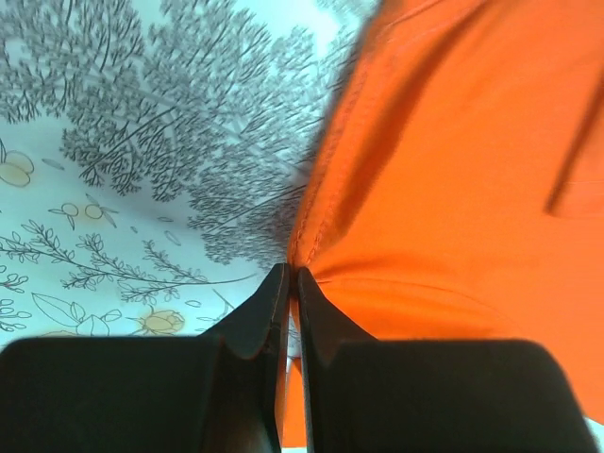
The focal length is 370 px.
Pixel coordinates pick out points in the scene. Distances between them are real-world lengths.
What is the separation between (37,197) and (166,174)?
52mm

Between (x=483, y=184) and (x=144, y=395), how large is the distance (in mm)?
171

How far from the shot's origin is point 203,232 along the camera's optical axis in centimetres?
16.2

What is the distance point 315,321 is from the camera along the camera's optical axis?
0.089 metres

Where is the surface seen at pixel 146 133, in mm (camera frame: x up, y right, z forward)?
(36, -55, 137)

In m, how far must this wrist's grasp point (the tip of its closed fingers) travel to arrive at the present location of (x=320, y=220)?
0.028

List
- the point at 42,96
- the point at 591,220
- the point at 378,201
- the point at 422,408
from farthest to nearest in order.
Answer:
the point at 591,220 > the point at 378,201 > the point at 42,96 > the point at 422,408

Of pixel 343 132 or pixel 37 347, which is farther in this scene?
pixel 343 132

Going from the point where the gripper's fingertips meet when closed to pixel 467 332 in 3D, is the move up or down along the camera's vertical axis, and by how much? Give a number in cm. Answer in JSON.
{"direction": "down", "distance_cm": 3.8}

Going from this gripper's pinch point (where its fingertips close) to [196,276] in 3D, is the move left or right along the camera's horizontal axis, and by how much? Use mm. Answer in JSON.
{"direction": "left", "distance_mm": 45}

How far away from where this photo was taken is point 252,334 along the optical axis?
8.0 cm

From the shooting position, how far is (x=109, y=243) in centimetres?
16.0

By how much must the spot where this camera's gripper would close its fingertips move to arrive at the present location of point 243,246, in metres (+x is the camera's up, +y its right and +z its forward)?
(0.010, -0.022, 0.018)

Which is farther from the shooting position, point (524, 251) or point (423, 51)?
point (524, 251)

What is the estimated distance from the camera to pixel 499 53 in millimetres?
138

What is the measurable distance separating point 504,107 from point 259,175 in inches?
4.10

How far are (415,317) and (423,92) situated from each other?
0.110m

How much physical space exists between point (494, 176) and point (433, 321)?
0.079 metres

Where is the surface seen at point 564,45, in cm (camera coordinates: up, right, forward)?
(7.0, 10.3, 14.0)

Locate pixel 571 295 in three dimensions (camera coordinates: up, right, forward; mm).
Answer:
(-37, 157, 207)

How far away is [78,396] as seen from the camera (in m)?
0.030

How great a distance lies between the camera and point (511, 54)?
0.455 ft

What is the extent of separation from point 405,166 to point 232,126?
7.3 cm

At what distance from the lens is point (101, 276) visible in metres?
0.168

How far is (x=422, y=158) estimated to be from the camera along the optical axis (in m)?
0.155

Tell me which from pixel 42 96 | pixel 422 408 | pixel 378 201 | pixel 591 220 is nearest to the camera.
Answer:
pixel 422 408

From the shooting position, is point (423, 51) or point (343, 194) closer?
point (423, 51)
